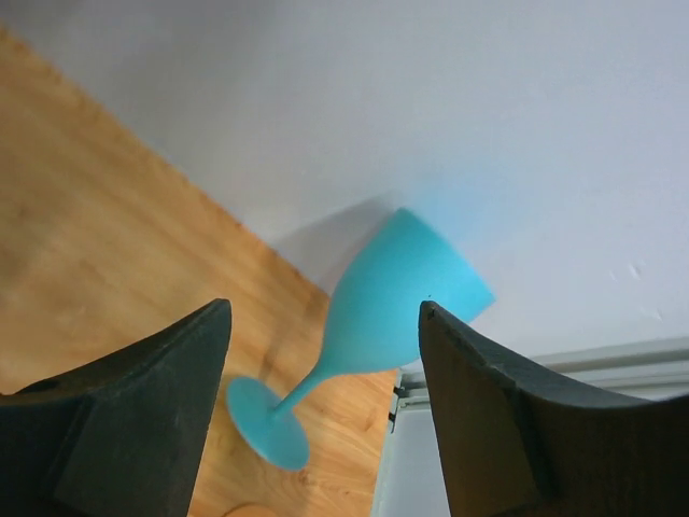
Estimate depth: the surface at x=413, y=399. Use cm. 46.4 cm
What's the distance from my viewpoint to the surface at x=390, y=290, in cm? 25.1 cm
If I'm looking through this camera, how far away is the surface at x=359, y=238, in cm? 33.0 cm
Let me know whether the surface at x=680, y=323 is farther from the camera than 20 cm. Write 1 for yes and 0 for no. 1
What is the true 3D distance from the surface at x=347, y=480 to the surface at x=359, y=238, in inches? 8.0 in
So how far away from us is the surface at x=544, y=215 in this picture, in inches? 10.6 in
